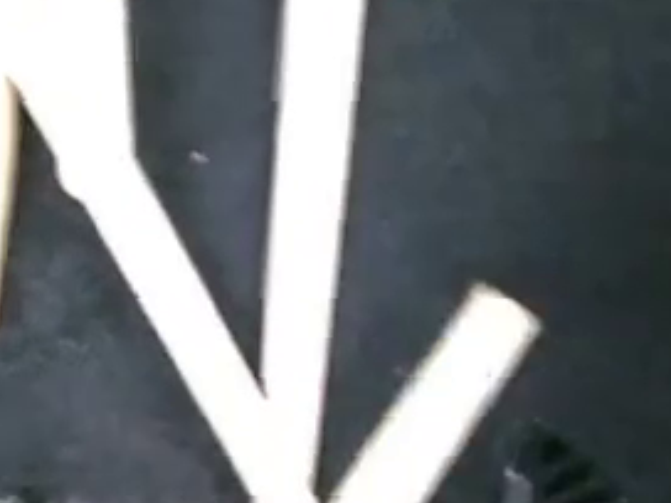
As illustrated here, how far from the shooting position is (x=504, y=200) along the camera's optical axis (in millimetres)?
123

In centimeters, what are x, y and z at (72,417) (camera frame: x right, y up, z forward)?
(-3.0, -1.9, 12.4)

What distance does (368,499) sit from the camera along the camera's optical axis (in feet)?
0.439

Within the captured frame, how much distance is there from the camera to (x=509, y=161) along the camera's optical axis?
0.121 meters

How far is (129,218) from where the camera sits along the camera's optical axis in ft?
0.382

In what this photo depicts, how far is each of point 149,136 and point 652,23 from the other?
0.170ft

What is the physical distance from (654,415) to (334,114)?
0.175 feet

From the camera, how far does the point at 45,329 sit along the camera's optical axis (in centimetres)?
12.0

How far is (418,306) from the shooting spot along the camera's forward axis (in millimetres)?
126

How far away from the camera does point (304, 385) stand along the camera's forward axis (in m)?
0.127

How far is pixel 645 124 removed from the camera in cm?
12.2

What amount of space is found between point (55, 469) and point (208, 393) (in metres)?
0.020

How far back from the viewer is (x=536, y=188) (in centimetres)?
12.3

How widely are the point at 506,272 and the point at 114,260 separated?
0.141ft

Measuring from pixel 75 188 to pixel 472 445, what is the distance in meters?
0.055

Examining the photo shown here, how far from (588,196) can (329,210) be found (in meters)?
0.028

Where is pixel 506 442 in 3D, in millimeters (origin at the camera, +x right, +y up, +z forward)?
(20, -23, 134)

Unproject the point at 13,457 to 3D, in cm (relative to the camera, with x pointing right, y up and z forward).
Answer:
(-3.7, -2.4, 12.5)
